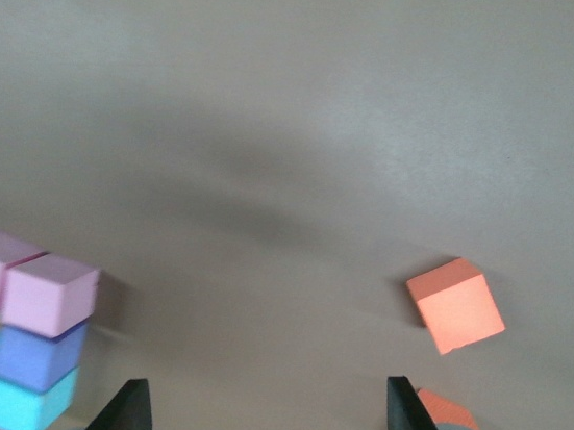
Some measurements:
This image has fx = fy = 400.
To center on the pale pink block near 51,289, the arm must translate left.
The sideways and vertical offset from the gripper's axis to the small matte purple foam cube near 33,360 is 26 cm to the left and 10 cm down.
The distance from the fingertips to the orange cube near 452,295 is 25 cm.
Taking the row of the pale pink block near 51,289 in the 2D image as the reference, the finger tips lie below it.
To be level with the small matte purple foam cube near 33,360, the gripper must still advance 25 cm.
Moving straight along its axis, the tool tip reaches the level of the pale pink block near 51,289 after 23 cm.
